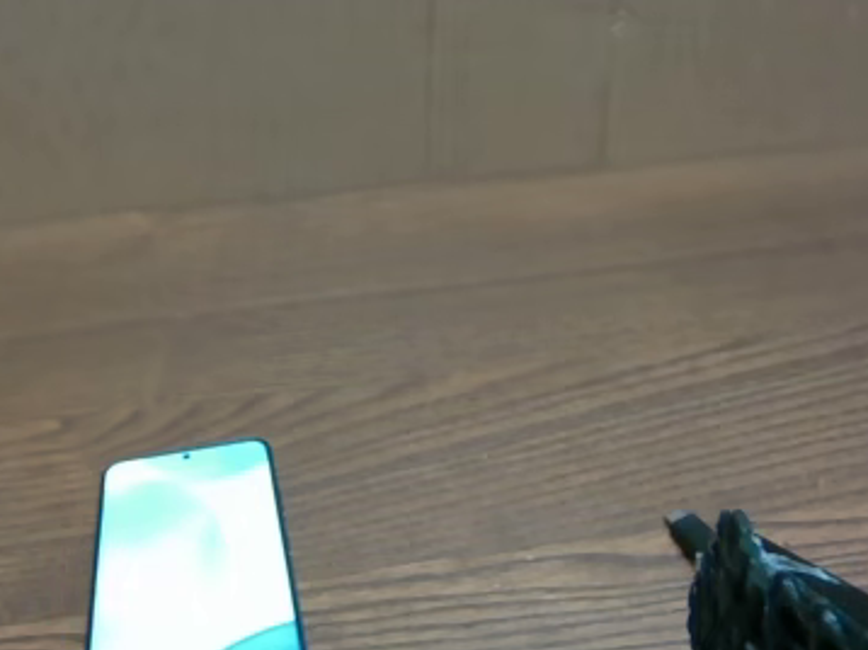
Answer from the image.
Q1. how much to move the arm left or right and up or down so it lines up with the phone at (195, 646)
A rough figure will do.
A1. Move 5 cm to the left and 16 cm down.

